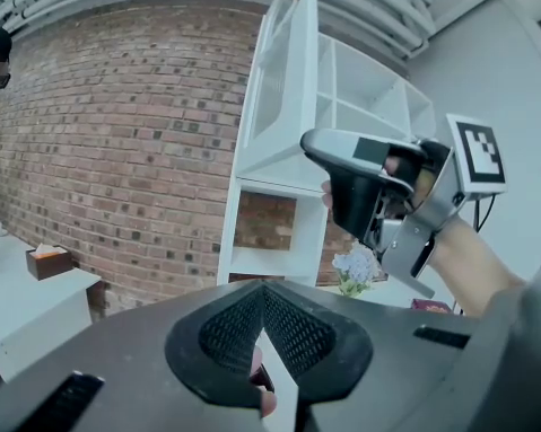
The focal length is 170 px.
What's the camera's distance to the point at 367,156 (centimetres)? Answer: 13 centimetres.
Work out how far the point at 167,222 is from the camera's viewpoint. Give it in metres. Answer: 0.67 metres.
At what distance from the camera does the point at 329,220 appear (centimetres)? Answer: 85 centimetres.
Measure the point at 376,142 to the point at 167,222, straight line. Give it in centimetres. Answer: 77 centimetres.
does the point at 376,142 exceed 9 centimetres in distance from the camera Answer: Yep.
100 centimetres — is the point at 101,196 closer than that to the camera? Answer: Yep.
